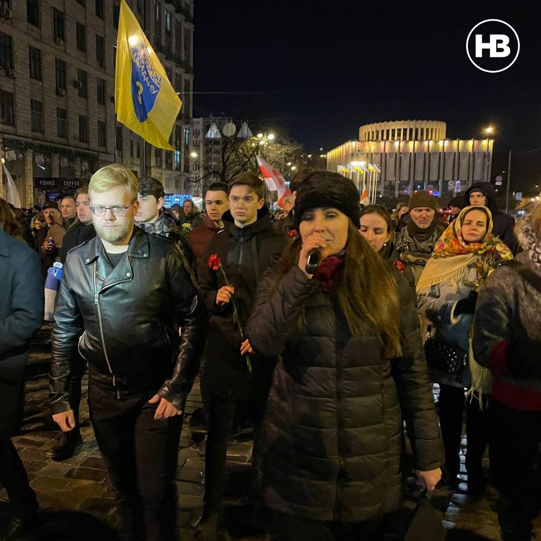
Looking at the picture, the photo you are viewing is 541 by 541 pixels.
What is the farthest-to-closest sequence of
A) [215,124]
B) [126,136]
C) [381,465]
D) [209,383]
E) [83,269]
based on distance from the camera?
[126,136]
[215,124]
[209,383]
[83,269]
[381,465]

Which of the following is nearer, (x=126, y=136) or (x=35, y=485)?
(x=35, y=485)

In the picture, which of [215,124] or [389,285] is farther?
[215,124]

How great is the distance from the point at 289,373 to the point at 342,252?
2.00 feet

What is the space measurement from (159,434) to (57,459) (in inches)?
92.9

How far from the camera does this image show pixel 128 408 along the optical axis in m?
2.93

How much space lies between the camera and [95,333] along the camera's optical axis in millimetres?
2871

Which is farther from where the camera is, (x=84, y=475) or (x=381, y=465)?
(x=84, y=475)

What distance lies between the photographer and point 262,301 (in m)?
2.48

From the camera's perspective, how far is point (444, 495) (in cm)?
420

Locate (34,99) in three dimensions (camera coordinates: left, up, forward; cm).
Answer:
(1616, 1166, 3484)

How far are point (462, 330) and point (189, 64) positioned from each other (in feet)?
205

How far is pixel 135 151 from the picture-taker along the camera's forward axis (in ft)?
165

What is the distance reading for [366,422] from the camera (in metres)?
2.23

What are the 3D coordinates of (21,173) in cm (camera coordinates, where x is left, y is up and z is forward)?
(1648, 640, 3375)

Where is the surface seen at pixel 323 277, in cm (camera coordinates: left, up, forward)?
(-24, -3, 228)

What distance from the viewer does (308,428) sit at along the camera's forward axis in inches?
88.6

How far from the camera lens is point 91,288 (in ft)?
9.41

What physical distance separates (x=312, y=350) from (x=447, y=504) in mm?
2660

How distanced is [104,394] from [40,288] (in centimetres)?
90

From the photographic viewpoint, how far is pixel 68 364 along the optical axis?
300 cm

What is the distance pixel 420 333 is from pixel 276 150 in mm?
44790

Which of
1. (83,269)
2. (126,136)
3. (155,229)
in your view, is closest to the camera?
(83,269)
